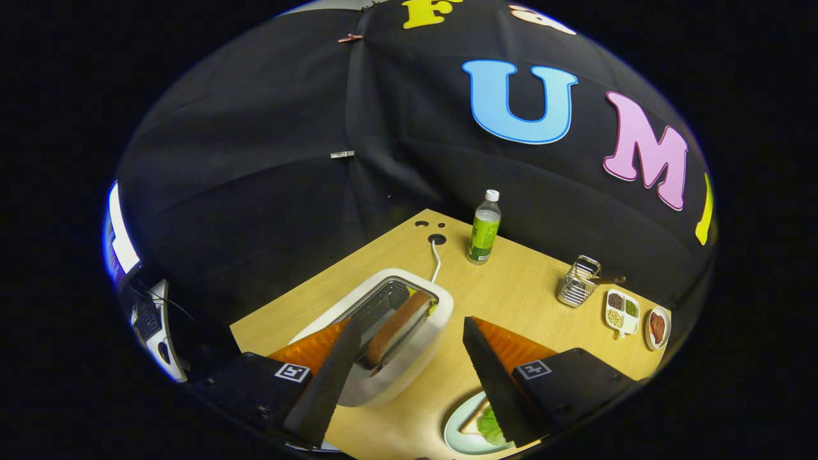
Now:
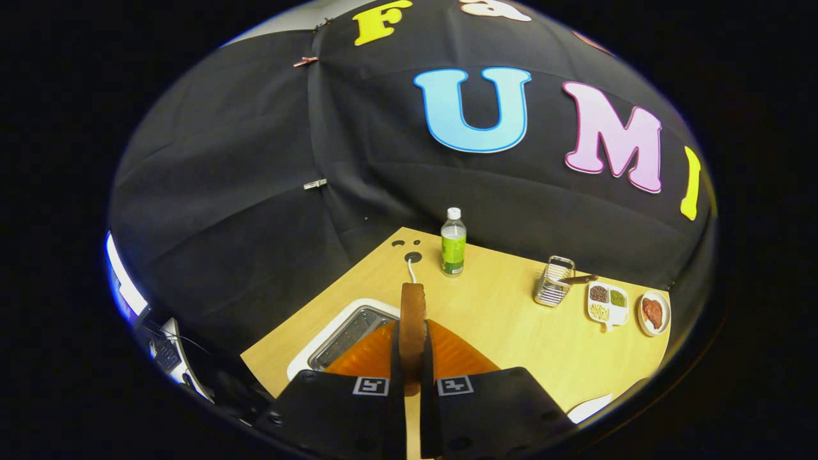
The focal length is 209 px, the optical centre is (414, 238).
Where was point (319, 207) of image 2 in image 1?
[342, 178]
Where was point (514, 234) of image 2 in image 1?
[541, 229]
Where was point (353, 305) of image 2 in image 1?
[379, 275]
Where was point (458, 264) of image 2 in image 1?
[486, 251]
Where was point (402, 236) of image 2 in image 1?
[426, 217]
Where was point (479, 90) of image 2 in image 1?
[527, 84]
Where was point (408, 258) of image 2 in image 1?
[431, 239]
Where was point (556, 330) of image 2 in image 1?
[575, 331]
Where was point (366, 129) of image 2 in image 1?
[406, 106]
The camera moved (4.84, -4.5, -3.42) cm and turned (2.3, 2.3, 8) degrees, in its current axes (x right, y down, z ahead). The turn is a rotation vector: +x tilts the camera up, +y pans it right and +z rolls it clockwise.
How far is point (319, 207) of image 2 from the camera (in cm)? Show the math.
In image 1: (342, 178)
Lens distortion: too large to triangulate
Estimated depth: about 80.9 cm
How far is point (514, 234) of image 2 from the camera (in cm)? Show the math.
In image 1: (541, 229)
Lens distortion: too large to triangulate
Estimated depth: about 63.3 cm
